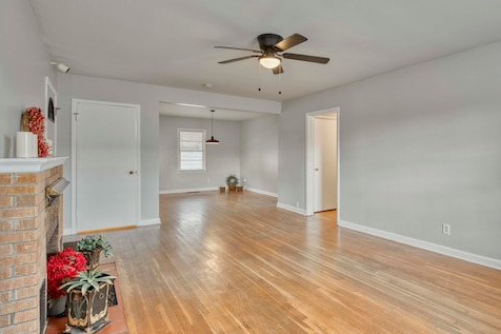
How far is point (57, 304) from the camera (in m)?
2.424
